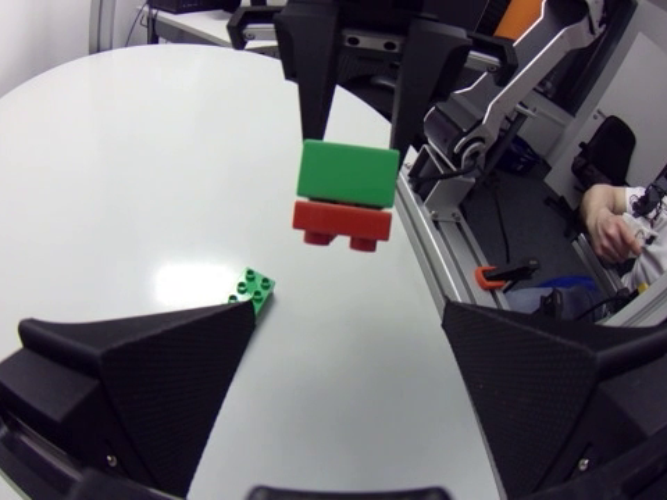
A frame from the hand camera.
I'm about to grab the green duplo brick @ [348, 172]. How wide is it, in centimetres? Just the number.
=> 1.8
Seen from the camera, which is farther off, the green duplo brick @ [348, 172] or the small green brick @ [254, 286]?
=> small green brick
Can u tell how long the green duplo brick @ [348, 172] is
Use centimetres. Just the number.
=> 3.1
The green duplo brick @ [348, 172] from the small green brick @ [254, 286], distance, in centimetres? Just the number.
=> 20.4
